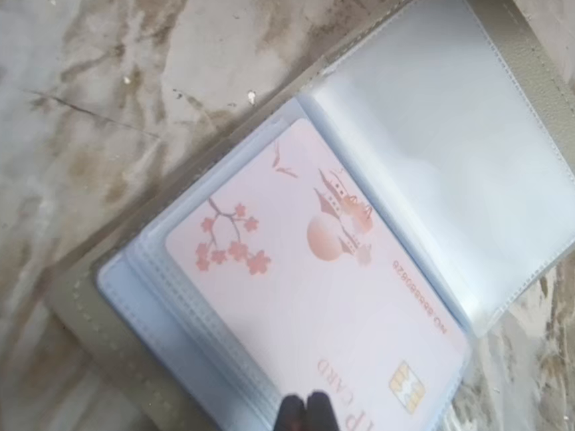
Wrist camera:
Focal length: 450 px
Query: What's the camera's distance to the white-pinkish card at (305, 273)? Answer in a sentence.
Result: The white-pinkish card at (305, 273) lies at roughly 120 millimeters from the camera.
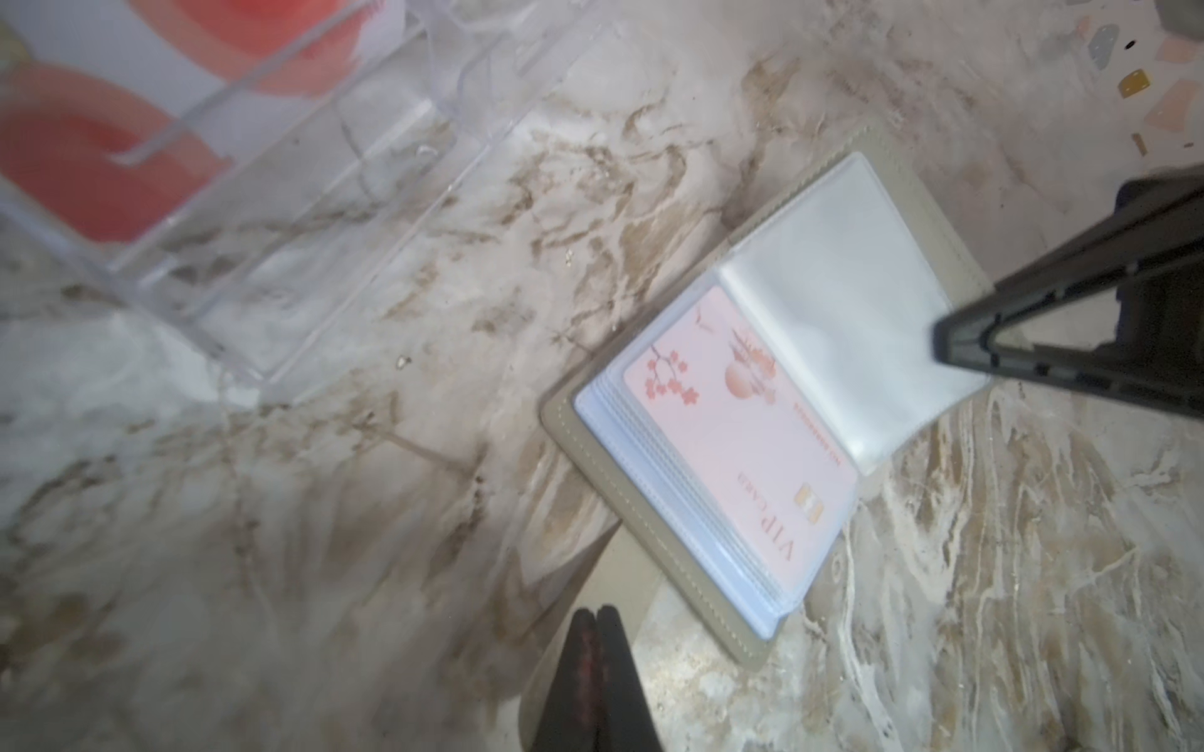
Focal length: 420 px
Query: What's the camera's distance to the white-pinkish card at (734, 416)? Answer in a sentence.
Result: The white-pinkish card at (734, 416) lies at roughly 143 millimeters from the camera.
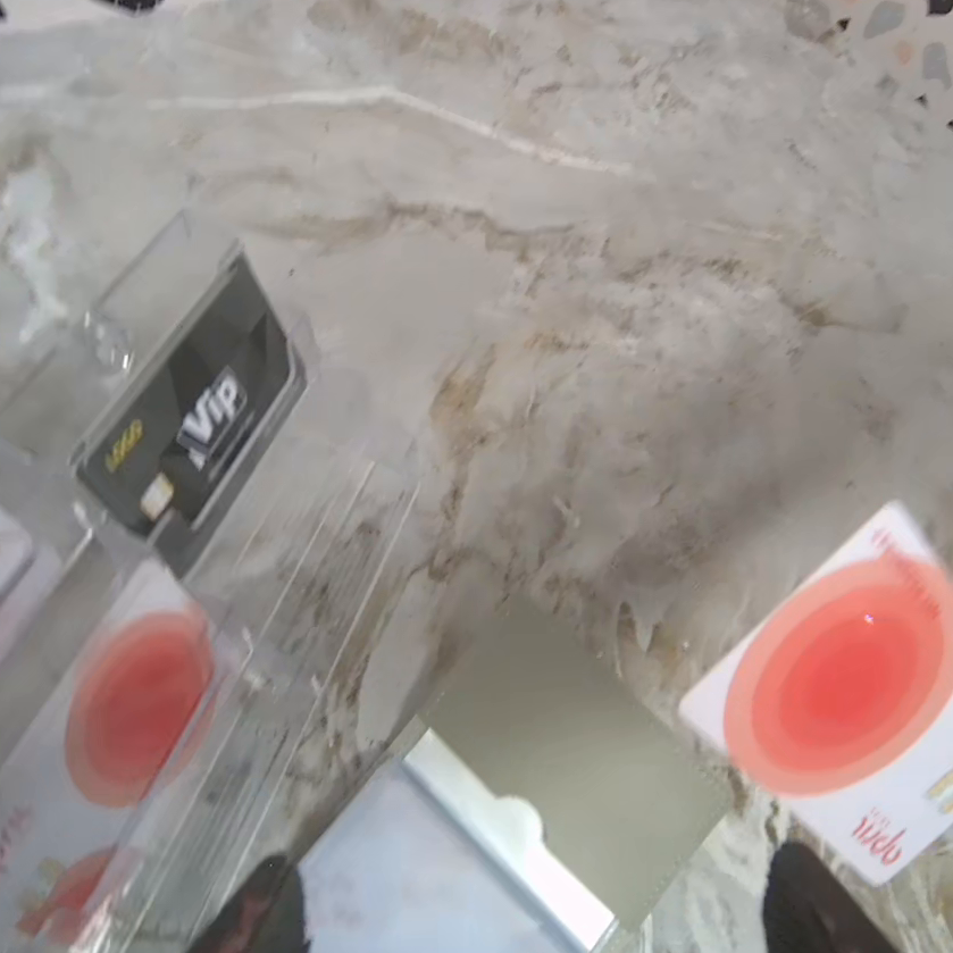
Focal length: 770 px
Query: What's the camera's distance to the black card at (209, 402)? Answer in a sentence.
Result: The black card at (209, 402) lies at roughly 257 millimeters from the camera.
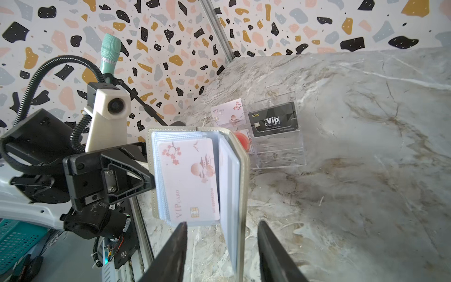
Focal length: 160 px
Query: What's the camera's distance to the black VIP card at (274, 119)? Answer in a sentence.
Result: The black VIP card at (274, 119) lies at roughly 330 millimeters from the camera.
